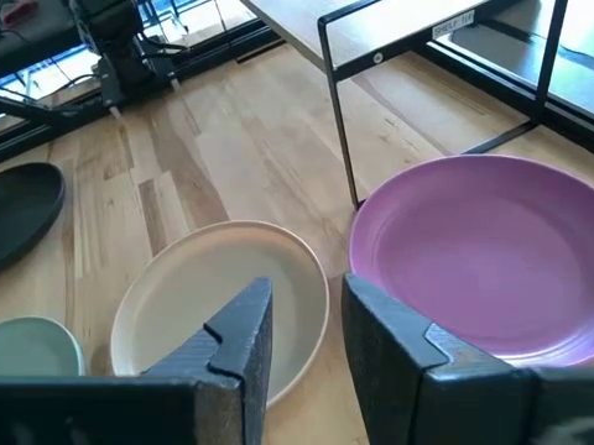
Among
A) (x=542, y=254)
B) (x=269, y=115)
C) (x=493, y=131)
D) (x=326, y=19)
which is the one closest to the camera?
(x=326, y=19)

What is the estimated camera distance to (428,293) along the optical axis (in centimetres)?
31.3

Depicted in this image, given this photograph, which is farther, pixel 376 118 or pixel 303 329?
pixel 376 118

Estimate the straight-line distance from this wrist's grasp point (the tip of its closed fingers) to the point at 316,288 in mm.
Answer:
235

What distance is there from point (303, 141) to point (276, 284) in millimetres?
200

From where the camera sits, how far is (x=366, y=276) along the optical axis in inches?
12.60

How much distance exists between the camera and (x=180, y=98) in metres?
0.621

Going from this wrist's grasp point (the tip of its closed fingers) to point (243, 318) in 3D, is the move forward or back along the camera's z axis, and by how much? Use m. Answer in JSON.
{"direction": "back", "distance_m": 0.033}

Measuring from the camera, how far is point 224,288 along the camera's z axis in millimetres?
359

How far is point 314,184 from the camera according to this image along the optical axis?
1.401 ft

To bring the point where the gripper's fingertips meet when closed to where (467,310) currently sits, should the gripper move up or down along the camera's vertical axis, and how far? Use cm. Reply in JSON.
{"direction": "down", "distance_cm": 4.5}

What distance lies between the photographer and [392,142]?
0.444m

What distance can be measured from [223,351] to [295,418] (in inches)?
9.53

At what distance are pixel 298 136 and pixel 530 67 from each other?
5.937ft

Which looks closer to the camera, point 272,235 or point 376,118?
point 272,235

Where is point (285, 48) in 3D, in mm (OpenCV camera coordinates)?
(-20, -282, 652)

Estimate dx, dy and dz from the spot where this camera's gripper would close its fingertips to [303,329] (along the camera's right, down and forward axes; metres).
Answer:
(0.002, 0.066, 0.208)

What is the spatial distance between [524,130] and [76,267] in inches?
19.12

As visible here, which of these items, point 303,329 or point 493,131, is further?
point 493,131

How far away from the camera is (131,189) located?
1.606ft

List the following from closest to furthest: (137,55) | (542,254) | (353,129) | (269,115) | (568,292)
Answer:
1. (568,292)
2. (542,254)
3. (353,129)
4. (269,115)
5. (137,55)

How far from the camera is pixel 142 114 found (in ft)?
2.014

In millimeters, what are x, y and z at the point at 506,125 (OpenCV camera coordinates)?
(213, -99, 424)

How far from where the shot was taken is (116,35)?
0.565m

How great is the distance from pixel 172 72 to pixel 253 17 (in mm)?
212

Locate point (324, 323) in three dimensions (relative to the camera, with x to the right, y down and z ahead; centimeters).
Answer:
(2.0, 7.5, 30.3)
